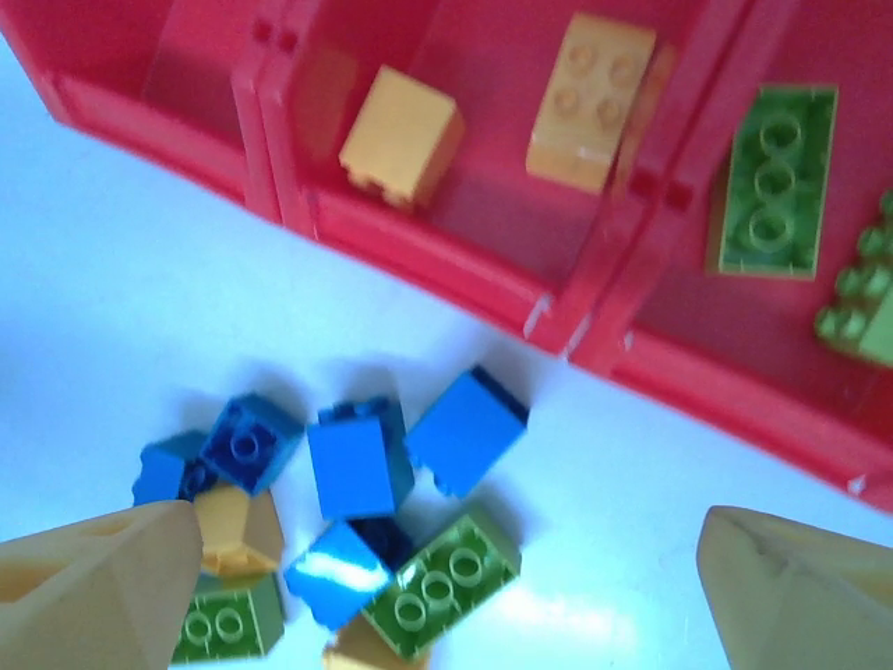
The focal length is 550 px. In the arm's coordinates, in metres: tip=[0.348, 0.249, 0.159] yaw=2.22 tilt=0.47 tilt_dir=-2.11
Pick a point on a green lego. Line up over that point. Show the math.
Green lego: at (472, 559)
Where the gripper would land: (506, 416)
Error right in the picture ≈ -0.015 m
Error up in the picture ≈ -0.061 m
Picture right, in the arm's axes = (cos(yaw), sin(yaw)) = (cos(2.22), sin(2.22)) = (-0.605, 0.797)
Picture up, in the arm's axes = (-sin(yaw), cos(yaw)) = (-0.797, -0.605)
Move = error right * picture right + error up * picture up = -0.015 * (-0.605, 0.797) + (-0.061) * (-0.797, -0.605) = (0.058, 0.025) m
Target = tip + move = (0.348, 0.249) + (0.058, 0.025) = (0.406, 0.274) m
Length of the move = sqrt(0.058^2 + 0.025^2) = 0.063 m
Already lined up (within 0.02 m)? 0.063 >= 0.02, so no
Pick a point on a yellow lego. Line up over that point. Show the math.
Yellow lego: at (401, 145)
Where the gripper would land: (506, 416)
Error right in the picture ≈ -0.041 m
Error up in the picture ≈ 0.100 m
Picture right, in the arm's axes = (cos(yaw), sin(yaw)) = (cos(2.22), sin(2.22)) = (-0.605, 0.797)
Picture up, in the arm's axes = (-sin(yaw), cos(yaw)) = (-0.797, -0.605)
Move = error right * picture right + error up * picture up = -0.041 * (-0.605, 0.797) + 0.100 * (-0.797, -0.605) = (-0.055, -0.093) m
Target = tip + move = (0.348, 0.249) + (-0.055, -0.093) = (0.293, 0.156) m
Length of the move = sqrt((-0.055)^2 + (-0.093)^2) = 0.108 m
Already lined up (within 0.02 m)? 0.108 >= 0.02, so no
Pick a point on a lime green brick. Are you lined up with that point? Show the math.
Lime green brick: at (233, 620)
Where the gripper would land: (506, 416)
Error right in the picture ≈ -0.123 m
Error up in the picture ≈ -0.101 m
Picture right, in the arm's axes = (cos(yaw), sin(yaw)) = (cos(2.22), sin(2.22)) = (-0.605, 0.797)
Picture up, in the arm's axes = (-sin(yaw), cos(yaw)) = (-0.797, -0.605)
Move = error right * picture right + error up * picture up = -0.123 * (-0.605, 0.797) + (-0.101) * (-0.797, -0.605) = (0.155, -0.037) m
Target = tip + move = (0.348, 0.249) + (0.155, -0.037) = (0.503, 0.212) m
Length of the move = sqrt(0.155^2 + (-0.037)^2) = 0.159 m
Lined up (within 0.02 m)? 0.159 >= 0.02, so no
